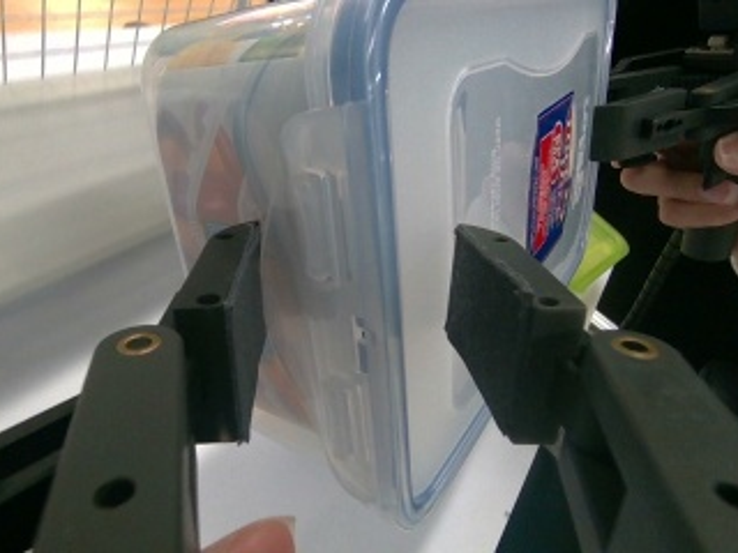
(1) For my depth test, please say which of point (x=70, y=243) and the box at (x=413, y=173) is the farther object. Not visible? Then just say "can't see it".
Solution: Probably point (x=70, y=243).
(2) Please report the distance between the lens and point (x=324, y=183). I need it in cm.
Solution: Around 10.2 cm.
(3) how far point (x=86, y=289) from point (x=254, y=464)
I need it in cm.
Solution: Roughly 13.6 cm.
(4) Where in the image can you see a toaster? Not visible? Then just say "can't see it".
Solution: can't see it
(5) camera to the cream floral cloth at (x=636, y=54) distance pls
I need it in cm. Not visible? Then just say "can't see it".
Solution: can't see it
